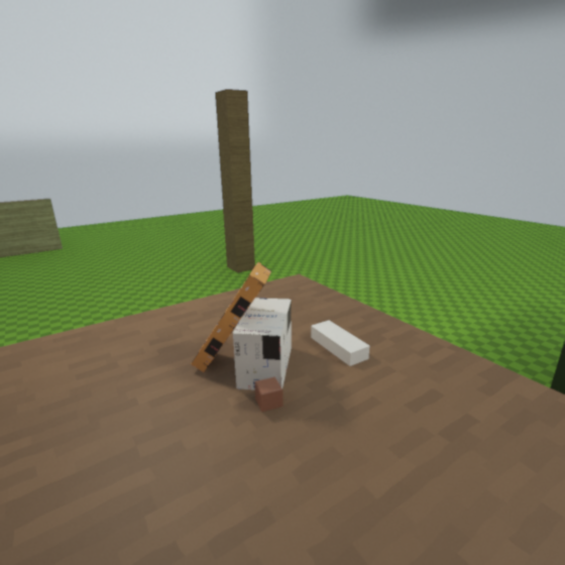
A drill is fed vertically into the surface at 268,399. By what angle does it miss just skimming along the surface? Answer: about 0°
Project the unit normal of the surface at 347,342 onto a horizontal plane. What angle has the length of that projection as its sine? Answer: about 1°
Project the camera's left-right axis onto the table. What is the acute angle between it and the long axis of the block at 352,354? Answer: about 59°
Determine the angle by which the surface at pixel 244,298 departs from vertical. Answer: about 0°
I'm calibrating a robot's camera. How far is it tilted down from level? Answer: about 21°
